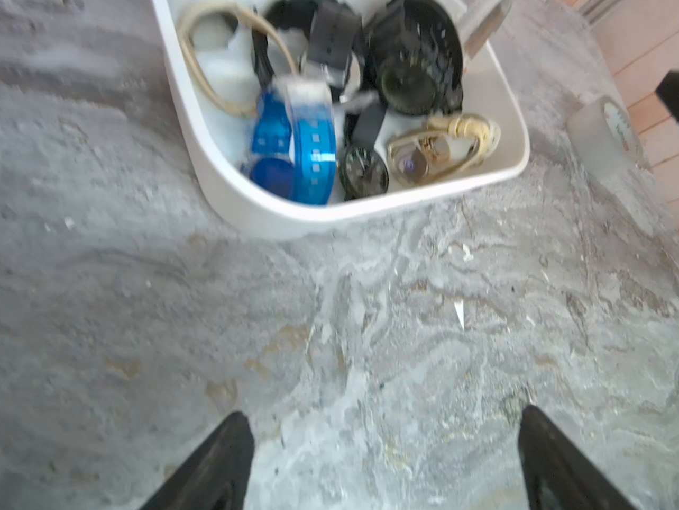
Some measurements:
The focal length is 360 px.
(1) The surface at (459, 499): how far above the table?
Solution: Approximately 0.0 centimeters.
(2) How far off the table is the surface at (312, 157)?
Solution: Approximately 6.8 centimeters.
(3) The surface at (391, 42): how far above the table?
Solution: Approximately 6.2 centimeters.
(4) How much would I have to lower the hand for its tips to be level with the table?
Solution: Approximately 10.8 centimeters.
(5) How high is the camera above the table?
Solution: Approximately 19.9 centimeters.
